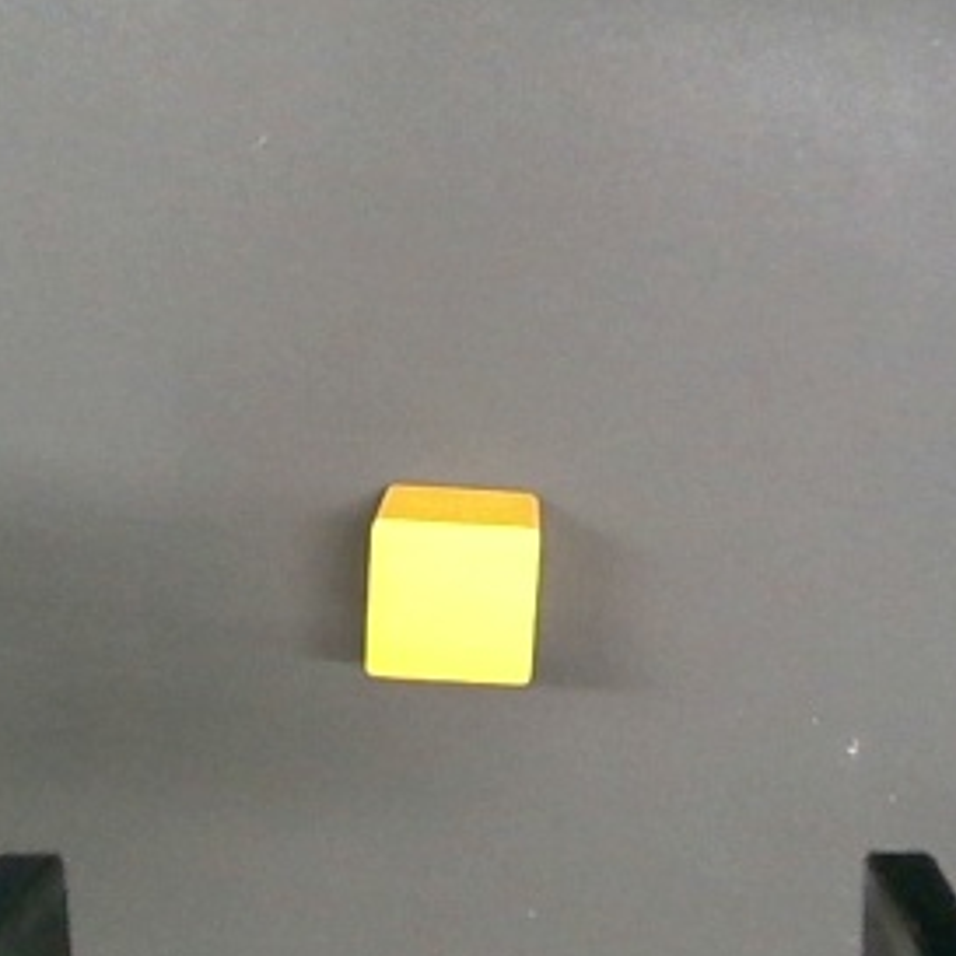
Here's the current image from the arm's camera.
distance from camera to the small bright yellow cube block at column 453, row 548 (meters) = 0.405
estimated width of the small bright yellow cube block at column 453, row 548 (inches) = 2.0
